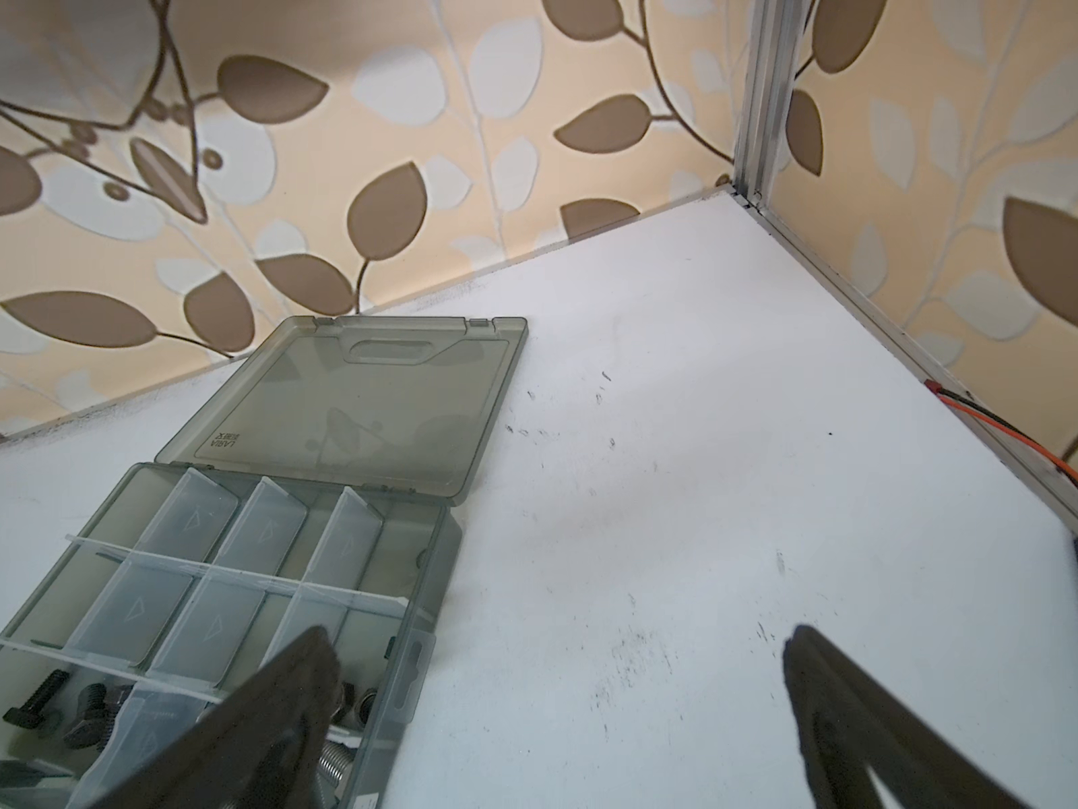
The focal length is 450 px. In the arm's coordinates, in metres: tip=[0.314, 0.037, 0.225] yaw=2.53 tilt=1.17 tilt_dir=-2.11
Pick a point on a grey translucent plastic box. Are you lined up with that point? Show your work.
Grey translucent plastic box: pixel (282, 526)
Where the gripper would land if lowered vertically: (624, 745)
Gap right in the picture ≈ -0.253 m
Gap up in the picture ≈ 0.136 m
Picture right, in the arm's axes = (cos(yaw), sin(yaw)) = (cos(2.53), sin(2.53)) = (-0.819, 0.574)
Picture up, in the arm's axes = (-sin(yaw), cos(yaw)) = (-0.574, -0.819)
Move = gap right × picture right + gap up × picture up = -0.253 × (-0.819, 0.574) + 0.136 × (-0.574, -0.819) = (0.129, -0.257) m
Target = tip + move = (0.314, 0.037) + (0.129, -0.257) = (0.443, -0.220) m
Length of the move = √(0.129² + (-0.257)²) = 0.288 m
Lined up (within 0.02 m)? 0.288 ≥ 0.02, so no
